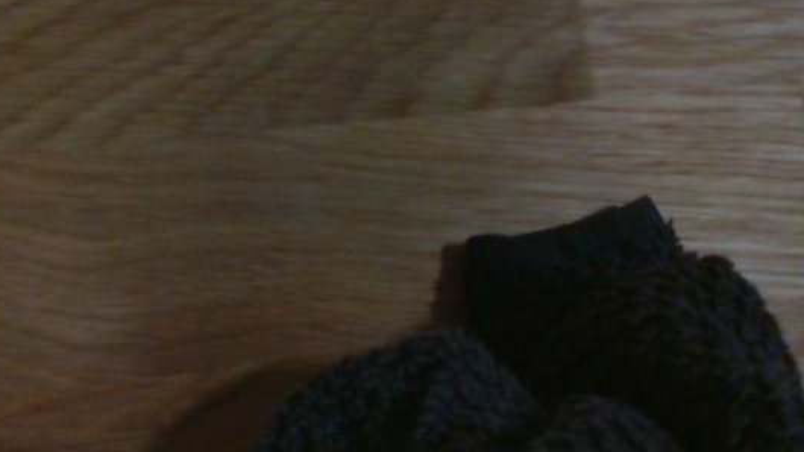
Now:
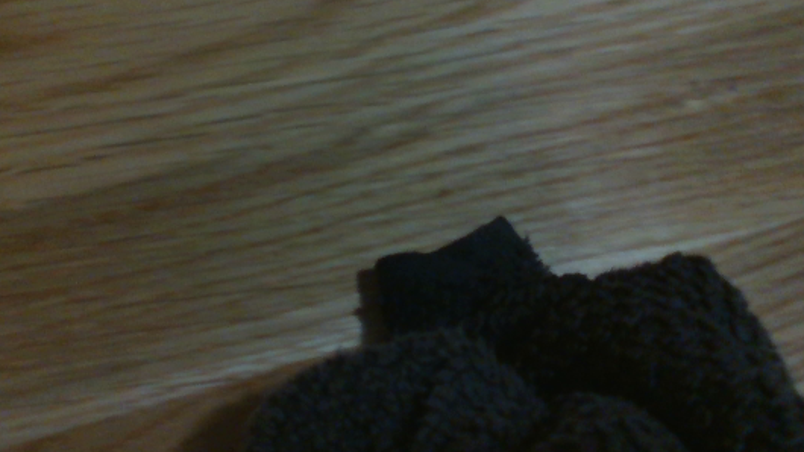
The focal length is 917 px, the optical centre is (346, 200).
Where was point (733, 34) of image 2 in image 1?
out of view
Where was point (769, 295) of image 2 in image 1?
out of view
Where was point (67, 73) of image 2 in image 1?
out of view
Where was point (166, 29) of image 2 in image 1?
out of view
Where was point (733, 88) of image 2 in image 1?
out of view
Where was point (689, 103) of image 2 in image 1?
out of view
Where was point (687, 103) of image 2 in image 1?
out of view
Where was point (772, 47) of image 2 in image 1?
out of view
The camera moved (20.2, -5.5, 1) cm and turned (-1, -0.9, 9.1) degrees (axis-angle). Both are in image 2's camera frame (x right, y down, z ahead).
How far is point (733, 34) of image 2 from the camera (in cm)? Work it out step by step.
Same point in image 1: out of view, so can't triangulate
Estimated depth ≈ 22.8 cm
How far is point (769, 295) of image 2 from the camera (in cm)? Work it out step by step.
Same point in image 1: out of view, so can't triangulate
Estimated depth ≈ 21.1 cm
